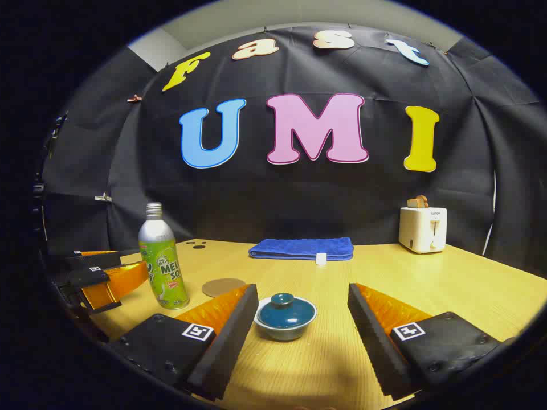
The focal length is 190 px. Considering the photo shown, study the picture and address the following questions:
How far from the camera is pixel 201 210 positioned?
0.826m

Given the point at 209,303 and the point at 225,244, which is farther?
the point at 225,244

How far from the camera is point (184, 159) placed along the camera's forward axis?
2.511ft

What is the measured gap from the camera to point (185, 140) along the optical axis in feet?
2.432

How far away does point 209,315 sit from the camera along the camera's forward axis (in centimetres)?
9.0

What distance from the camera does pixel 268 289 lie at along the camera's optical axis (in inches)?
14.05

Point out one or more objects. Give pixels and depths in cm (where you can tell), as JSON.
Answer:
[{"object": "folded blue towel", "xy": [302, 249], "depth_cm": 62.6}, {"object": "table", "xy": [450, 285]}, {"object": "white toaster", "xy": [423, 229], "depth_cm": 43.2}, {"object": "round brown coaster", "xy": [223, 286], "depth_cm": 36.4}, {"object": "teacup", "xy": [285, 316], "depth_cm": 16.0}, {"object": "bottle", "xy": [163, 262], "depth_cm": 22.6}]

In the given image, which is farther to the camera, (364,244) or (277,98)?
(364,244)

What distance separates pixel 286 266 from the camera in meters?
0.513

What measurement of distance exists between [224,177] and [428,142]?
34.29 inches

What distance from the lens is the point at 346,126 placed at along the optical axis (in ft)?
1.920

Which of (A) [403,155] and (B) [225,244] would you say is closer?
(A) [403,155]

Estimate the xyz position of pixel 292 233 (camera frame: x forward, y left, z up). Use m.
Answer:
(0.751, -0.078, -0.134)

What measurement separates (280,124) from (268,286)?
0.628 meters

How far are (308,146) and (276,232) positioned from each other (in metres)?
0.420

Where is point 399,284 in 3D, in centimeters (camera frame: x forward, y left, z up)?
(29.2, -26.7, -20.0)

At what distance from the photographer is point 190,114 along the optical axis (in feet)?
2.321

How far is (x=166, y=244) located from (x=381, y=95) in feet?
2.801
